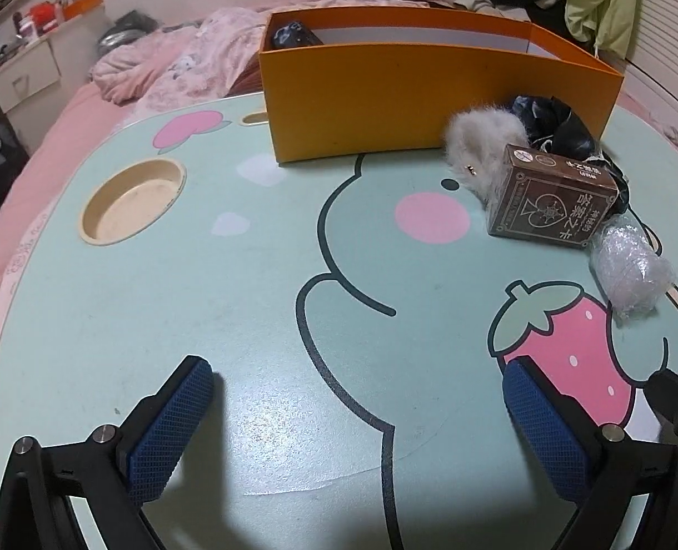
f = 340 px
How far does the camera sit from pixel (96, 306), in cm?
13.5 cm, roughly.
Does pixel (417, 389) appear closer to the camera than pixel (488, 252) in this picture?
Yes.
Say the depth of the brown box at (554, 203). Use cm.
The depth is 12.8 cm.
What is the Euclidean distance between pixel (488, 252) and the brown box at (554, 203), in cm?
roughly 3.8 cm
Estimate, in the real 3D scene, the distance from pixel (458, 54) to pixel (310, 61). Use cm.
Approximately 7.5 cm.
Estimate the distance from the camera to pixel (310, 61). Use cm.
About 13.9 cm.
